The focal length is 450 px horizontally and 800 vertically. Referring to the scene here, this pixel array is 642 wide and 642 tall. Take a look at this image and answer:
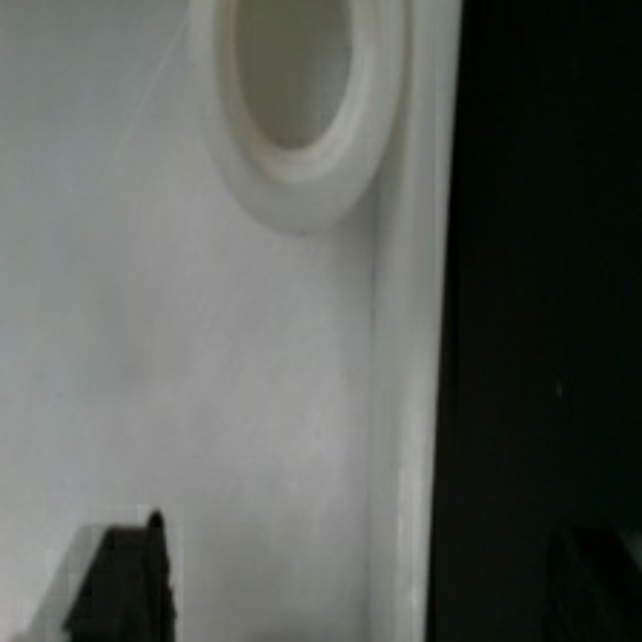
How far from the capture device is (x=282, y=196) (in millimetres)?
76

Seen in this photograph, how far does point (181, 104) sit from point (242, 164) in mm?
30

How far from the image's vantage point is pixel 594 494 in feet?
0.429

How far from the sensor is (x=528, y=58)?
0.105 m

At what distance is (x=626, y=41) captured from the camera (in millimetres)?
108

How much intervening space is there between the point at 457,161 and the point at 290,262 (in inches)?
1.65

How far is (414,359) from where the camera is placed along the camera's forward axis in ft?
0.273

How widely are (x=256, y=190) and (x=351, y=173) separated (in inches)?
0.63

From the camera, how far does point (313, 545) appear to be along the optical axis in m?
0.116

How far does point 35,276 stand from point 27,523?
3.4 cm

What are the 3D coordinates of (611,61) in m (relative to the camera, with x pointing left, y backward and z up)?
(-0.068, -0.108, 0.034)

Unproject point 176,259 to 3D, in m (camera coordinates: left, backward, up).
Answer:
(0.033, -0.100, 0.007)

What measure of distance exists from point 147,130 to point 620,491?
5.43 inches

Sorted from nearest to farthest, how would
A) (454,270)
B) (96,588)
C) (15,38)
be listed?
(96,588) → (15,38) → (454,270)

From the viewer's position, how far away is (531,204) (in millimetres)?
112

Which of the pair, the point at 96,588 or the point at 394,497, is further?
the point at 394,497

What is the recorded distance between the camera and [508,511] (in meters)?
0.128

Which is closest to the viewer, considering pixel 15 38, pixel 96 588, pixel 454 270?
pixel 96 588

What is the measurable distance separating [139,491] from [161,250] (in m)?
0.034

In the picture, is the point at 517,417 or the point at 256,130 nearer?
the point at 256,130

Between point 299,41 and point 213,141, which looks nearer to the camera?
point 213,141

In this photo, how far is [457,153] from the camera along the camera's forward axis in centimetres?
10.7

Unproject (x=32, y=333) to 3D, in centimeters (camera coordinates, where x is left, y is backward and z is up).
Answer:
(6.4, -9.9, -0.2)
